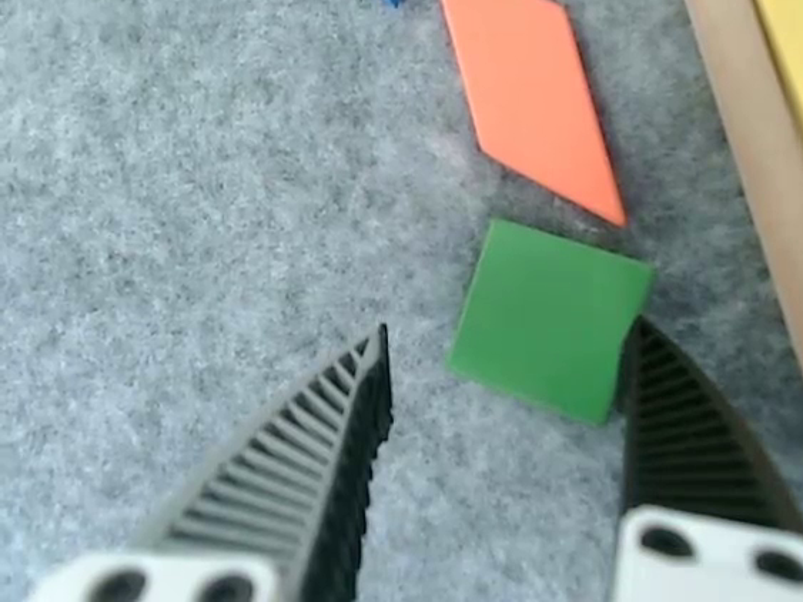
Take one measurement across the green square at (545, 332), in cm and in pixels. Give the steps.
Actual span ≈ 3.5 cm
Opposite edges: (524, 398), (575, 242)
Apparent span = sqrt((575 - 524)^2 + (398 - 242)^2) = 164 px
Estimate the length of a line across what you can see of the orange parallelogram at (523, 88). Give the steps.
Actual span ≈ 2.5 cm
Opposite edges: (469, 104), (584, 71)
Apparent span = sqrt((584 - 469)^2 + (104 - 71)^2) = 120 px
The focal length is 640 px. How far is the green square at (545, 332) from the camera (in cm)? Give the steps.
Distance = focal length * actual span / apparent span = 640 * 3.5 / 164 = 13.7 cm
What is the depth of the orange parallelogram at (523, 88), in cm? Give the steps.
Distance = focal length * actual span / apparent span = 640 * 2.5 / 120 = 13.3 cm
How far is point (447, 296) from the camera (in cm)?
15.1
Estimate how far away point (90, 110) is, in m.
0.178
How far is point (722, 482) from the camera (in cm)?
8.6
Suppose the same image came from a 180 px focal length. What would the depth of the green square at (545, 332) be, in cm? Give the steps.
Distance = focal length * actual span / apparent span = 180 * 3.5 / 164 = 3.8 cm
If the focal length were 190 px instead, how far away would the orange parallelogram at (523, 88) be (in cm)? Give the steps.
Distance = focal length * actual span / apparent span = 190 * 2.5 / 120 = 4.0 cm
